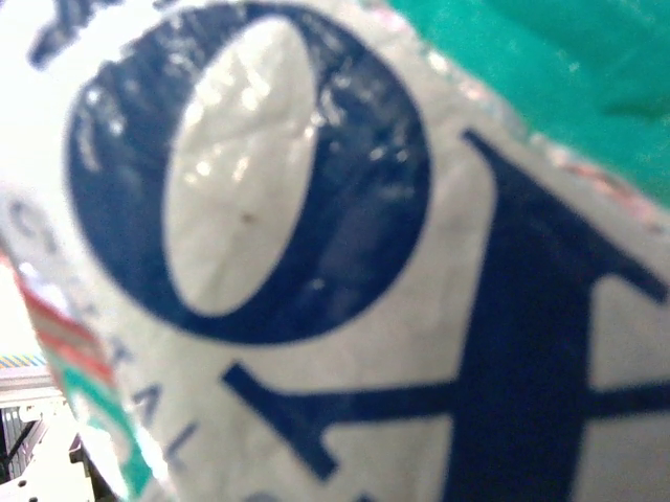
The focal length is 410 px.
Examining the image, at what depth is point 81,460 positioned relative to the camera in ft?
1.18

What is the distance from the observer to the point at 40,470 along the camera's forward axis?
13.55 inches
